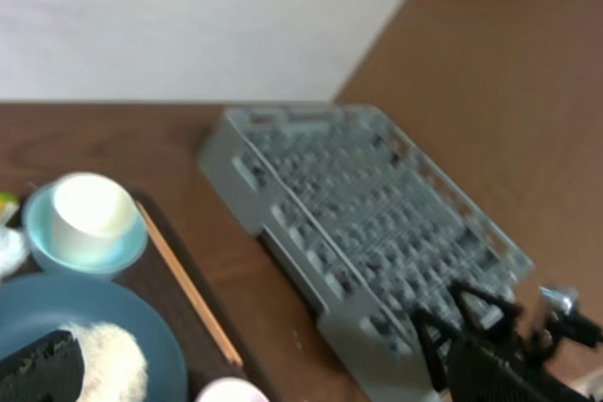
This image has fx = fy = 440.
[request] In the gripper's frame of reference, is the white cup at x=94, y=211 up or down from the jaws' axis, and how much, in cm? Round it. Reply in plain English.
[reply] You'd move 12 cm down.
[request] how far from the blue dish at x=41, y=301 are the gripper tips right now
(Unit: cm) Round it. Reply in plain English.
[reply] 36 cm from the fingertips.
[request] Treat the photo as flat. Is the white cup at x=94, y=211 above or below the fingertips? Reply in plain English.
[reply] In the photo, the white cup at x=94, y=211 is above the fingertips.
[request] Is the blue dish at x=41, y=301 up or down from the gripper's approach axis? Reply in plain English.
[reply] Go down.
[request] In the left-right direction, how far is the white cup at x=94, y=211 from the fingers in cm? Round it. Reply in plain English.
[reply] My estimate is 17 cm to the left.
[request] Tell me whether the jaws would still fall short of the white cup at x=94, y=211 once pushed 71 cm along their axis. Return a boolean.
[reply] False
